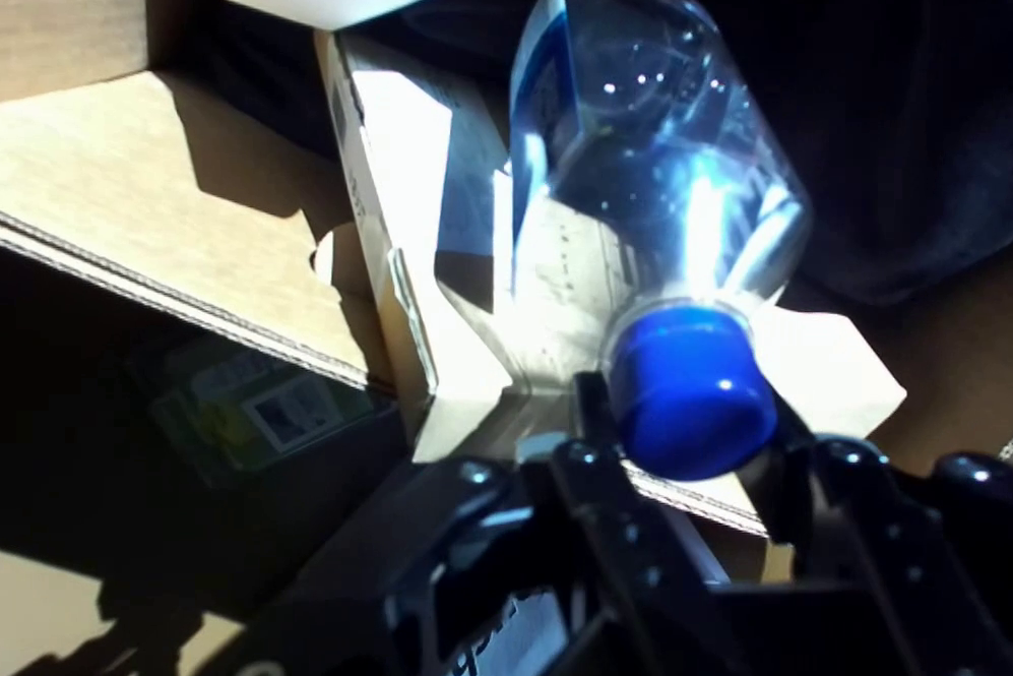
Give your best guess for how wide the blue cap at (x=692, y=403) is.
2.8 cm

